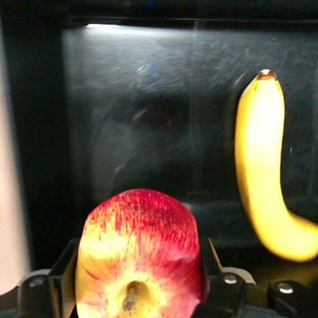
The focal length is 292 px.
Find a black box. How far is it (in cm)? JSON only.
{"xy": [165, 109], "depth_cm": 26.4}
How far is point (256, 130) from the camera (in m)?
0.231
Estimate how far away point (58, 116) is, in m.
0.235
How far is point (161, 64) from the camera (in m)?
0.252
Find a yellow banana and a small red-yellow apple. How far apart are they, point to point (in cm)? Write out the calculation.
Yellow banana: pixel (262, 169), depth ≈ 24.1 cm
Small red-yellow apple: pixel (139, 243), depth ≈ 13.0 cm
Difference across the image ≈ 9.7 cm
Depth difference = 24.1 − 13.0 = 11.1 cm
Total distance = √(difference across the image² + depth difference²) = √(9.7² + 11.1²) = 14.7 cm
